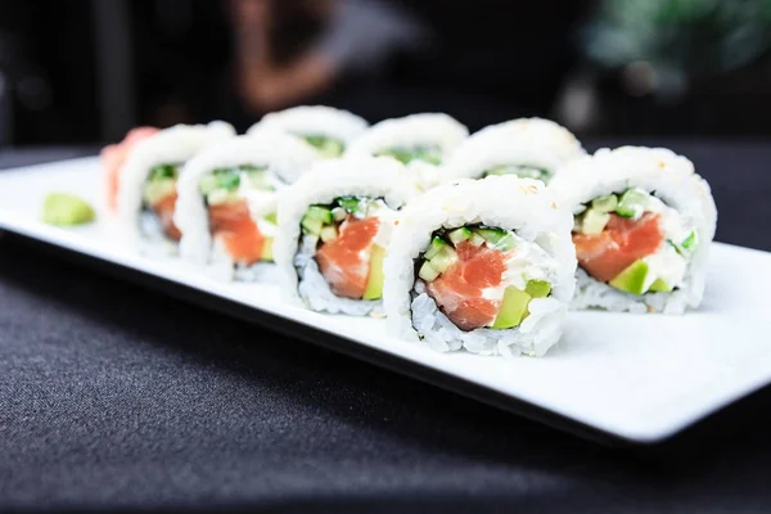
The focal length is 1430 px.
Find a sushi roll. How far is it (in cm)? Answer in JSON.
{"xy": [481, 269], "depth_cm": 33.7}
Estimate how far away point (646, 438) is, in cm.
27.7
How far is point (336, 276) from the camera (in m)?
0.38
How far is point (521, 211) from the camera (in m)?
0.34
